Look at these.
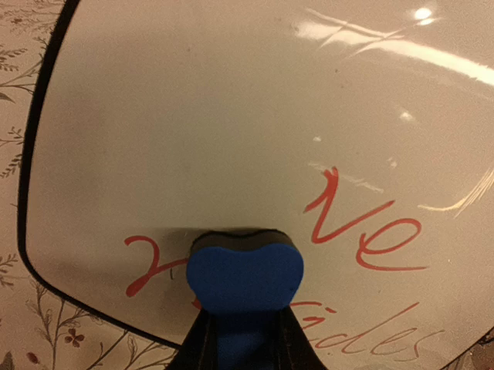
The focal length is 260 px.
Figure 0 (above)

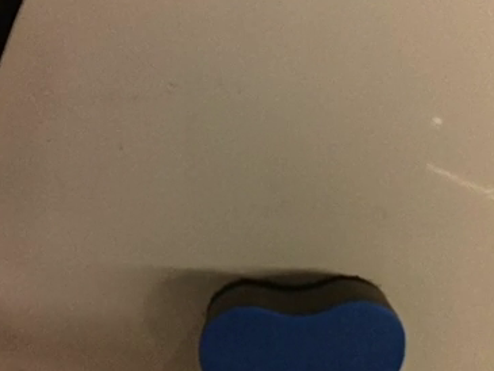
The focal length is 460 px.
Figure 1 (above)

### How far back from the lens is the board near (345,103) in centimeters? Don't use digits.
eight centimetres

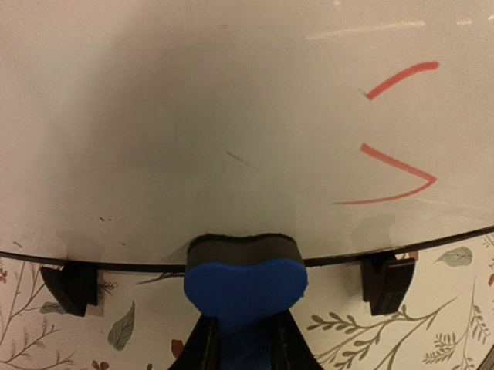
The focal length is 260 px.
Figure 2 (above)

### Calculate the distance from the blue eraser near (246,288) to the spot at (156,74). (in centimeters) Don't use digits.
seven centimetres

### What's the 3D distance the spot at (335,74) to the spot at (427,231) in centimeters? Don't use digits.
eight centimetres

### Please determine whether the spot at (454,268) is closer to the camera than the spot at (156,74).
no

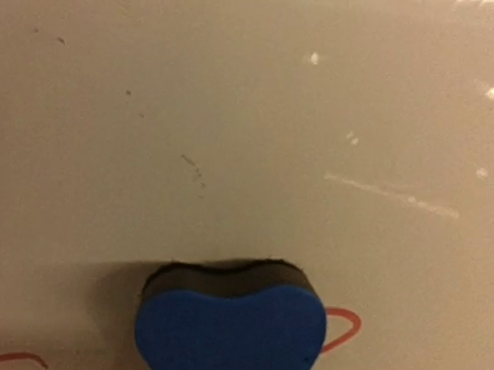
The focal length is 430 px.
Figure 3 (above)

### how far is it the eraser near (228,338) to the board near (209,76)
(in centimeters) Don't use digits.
five centimetres

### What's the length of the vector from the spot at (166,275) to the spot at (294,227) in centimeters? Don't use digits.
three centimetres

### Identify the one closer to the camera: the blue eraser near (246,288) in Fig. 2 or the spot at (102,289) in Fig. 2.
the blue eraser near (246,288) in Fig. 2

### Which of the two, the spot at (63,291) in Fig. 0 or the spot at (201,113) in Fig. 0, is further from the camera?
the spot at (63,291) in Fig. 0

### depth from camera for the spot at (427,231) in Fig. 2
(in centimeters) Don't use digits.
nine centimetres

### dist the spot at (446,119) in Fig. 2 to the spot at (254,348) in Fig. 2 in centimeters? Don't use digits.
eleven centimetres

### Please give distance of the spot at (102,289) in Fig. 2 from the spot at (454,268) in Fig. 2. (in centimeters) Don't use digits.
twenty centimetres

